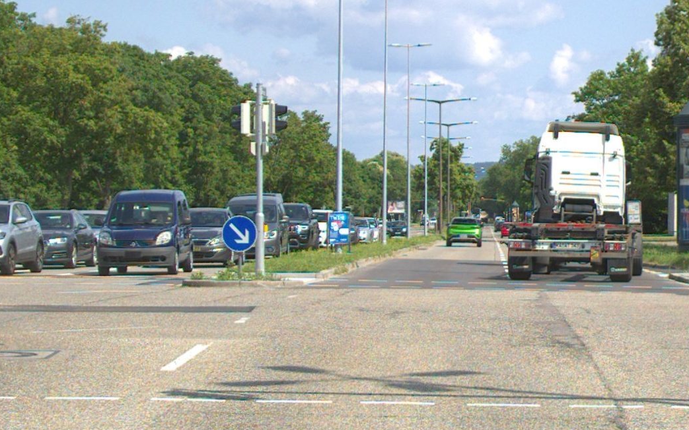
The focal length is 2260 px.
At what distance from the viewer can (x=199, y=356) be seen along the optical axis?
60.9 ft

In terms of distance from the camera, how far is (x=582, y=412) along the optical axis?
14.8 m

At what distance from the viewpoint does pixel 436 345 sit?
20.3 m

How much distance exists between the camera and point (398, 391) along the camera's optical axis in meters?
15.9

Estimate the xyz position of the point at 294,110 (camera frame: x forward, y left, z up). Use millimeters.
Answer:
(40249, 893, 1851)

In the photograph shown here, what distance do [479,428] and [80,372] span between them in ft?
14.7

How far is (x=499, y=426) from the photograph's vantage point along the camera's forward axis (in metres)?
14.0

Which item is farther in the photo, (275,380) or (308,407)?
(275,380)

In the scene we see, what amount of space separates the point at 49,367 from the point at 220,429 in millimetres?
4407

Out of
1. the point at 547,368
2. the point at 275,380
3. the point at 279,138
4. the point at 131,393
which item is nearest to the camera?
the point at 131,393

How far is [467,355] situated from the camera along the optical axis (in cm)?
1907

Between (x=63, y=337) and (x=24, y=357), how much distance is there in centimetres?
245

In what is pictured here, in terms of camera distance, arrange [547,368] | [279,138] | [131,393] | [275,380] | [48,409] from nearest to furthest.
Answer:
[48,409], [131,393], [275,380], [547,368], [279,138]

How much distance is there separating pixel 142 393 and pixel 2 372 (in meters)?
1.99

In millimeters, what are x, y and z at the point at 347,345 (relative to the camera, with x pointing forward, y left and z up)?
(20193, -27, -1156)

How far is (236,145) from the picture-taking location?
37.6m

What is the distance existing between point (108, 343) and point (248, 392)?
4544 millimetres

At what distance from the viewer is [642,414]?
14650mm

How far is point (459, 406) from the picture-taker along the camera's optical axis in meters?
15.0

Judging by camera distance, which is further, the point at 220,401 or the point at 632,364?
the point at 632,364

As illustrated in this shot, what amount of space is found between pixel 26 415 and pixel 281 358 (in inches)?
191

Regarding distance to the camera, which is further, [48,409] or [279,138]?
[279,138]

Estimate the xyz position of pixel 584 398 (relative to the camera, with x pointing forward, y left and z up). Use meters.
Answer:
(15.81, -1.68, -1.27)
